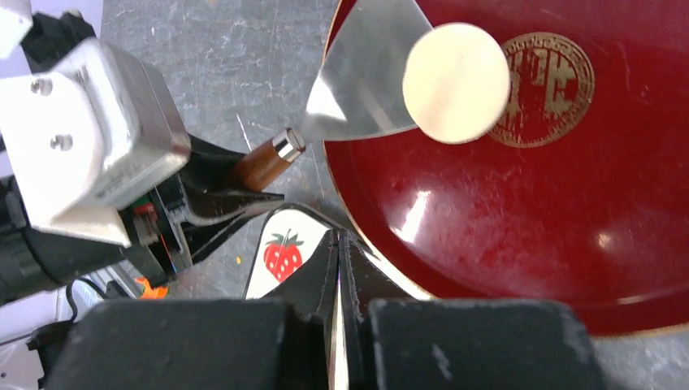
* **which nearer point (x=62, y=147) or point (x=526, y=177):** Point (x=62, y=147)
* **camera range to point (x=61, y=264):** 15.9 centimeters
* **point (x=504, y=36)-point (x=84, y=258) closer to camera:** Point (x=84, y=258)
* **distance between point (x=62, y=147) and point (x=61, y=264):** 8.9 centimeters
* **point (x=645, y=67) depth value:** 19.0 centimeters
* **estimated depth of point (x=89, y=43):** 10.2 centimeters
